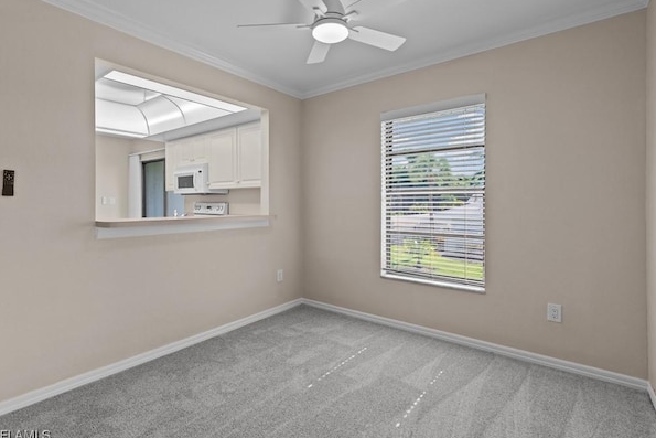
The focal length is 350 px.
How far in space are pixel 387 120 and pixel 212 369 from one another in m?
2.56

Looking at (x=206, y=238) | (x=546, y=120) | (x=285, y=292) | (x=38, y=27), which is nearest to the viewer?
(x=38, y=27)

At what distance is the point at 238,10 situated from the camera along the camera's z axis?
2.31 m

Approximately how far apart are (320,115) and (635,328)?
3.16 metres

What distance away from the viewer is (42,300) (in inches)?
83.7

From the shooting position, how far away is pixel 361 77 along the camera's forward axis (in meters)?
3.44

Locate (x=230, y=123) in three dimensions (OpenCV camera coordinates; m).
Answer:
(-1.18, -1.17, 4.25)

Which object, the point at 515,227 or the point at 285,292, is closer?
the point at 515,227

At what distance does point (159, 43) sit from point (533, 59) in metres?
2.78

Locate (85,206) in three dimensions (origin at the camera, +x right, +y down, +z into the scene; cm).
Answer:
(-159, -8, 230)

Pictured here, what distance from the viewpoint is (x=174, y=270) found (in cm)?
283

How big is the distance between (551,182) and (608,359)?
3.98 feet

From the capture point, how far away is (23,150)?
203cm

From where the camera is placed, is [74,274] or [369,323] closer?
[74,274]

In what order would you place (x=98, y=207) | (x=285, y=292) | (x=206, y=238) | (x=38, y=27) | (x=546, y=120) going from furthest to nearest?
(x=98, y=207), (x=285, y=292), (x=206, y=238), (x=546, y=120), (x=38, y=27)

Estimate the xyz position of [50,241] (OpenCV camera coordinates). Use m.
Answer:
(-1.70, 0.13, 2.15)

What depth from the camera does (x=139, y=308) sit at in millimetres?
2602

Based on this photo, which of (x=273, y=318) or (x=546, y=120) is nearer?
(x=546, y=120)

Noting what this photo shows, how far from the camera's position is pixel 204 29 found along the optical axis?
8.37 ft

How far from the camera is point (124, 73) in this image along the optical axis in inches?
101

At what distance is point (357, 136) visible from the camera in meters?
3.54

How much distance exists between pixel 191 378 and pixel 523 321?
241cm

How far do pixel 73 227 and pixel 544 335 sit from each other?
330cm
